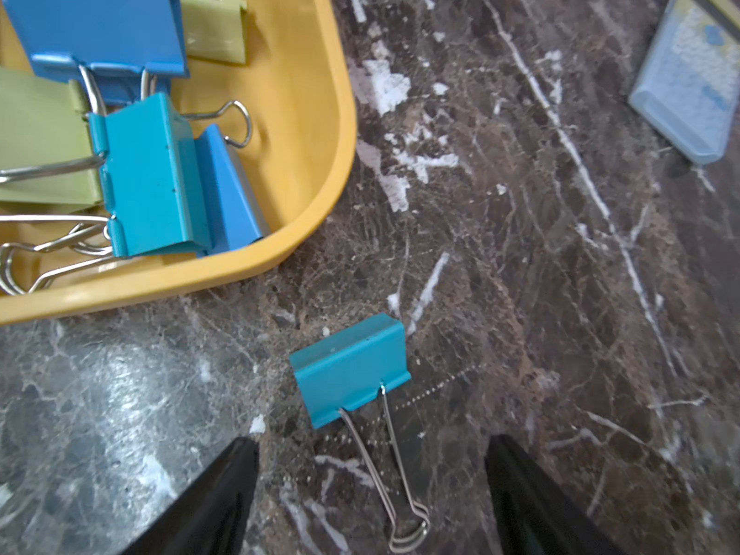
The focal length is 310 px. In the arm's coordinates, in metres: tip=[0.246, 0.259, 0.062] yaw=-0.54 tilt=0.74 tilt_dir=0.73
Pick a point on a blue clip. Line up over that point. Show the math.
Blue clip: at (123, 37)
Where the gripper would land: (340, 423)
Offset right in the picture ~ -0.094 m
Offset up in the picture ~ 0.138 m
Picture right, in the arm's axes = (cos(yaw), sin(yaw)) = (cos(-0.54), sin(-0.54)) = (0.858, -0.514)
Picture up, in the arm's axes = (-sin(yaw), cos(yaw)) = (0.514, 0.858)
Move = offset right * picture right + offset up * picture up = -0.094 * (0.858, -0.514) + 0.138 * (0.514, 0.858) = (-0.010, 0.167) m
Target = tip + move = (0.246, 0.259) + (-0.010, 0.167) = (0.236, 0.426) m
Length of the move = sqrt((-0.010)**2 + 0.167**2) = 0.167 m
Lined up before the move (within 0.02 m)? 0.167 >= 0.02, so no
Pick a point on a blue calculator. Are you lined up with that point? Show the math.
Blue calculator: at (684, 95)
Where the gripper would land: (340, 423)
Offset right in the picture ~ 0.253 m
Offset up in the picture ~ 0.208 m
Picture right, in the arm's axes = (cos(yaw), sin(yaw)) = (cos(-0.54), sin(-0.54)) = (0.858, -0.514)
Picture up, in the arm's axes = (-sin(yaw), cos(yaw)) = (0.514, 0.858)
Move = offset right * picture right + offset up * picture up = 0.253 * (0.858, -0.514) + 0.208 * (0.514, 0.858) = (0.324, 0.048) m
Target = tip + move = (0.246, 0.259) + (0.324, 0.048) = (0.570, 0.307) m
Length of the move = sqrt(0.324**2 + 0.048**2) = 0.328 m
Lined up (within 0.02 m)? 0.328 >= 0.02, so no
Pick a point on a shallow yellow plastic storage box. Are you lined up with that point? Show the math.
Shallow yellow plastic storage box: at (293, 83)
Where the gripper would land: (340, 423)
Offset right in the picture ~ -0.031 m
Offset up in the picture ~ 0.151 m
Picture right, in the arm's axes = (cos(yaw), sin(yaw)) = (cos(-0.54), sin(-0.54)) = (0.858, -0.514)
Picture up, in the arm's axes = (-sin(yaw), cos(yaw)) = (0.514, 0.858)
Move = offset right * picture right + offset up * picture up = -0.031 * (0.858, -0.514) + 0.151 * (0.514, 0.858) = (0.051, 0.145) m
Target = tip + move = (0.246, 0.259) + (0.051, 0.145) = (0.297, 0.404) m
Length of the move = sqrt(0.051**2 + 0.145**2) = 0.154 m
Lined up (within 0.02 m)? 0.154 >= 0.02, so no
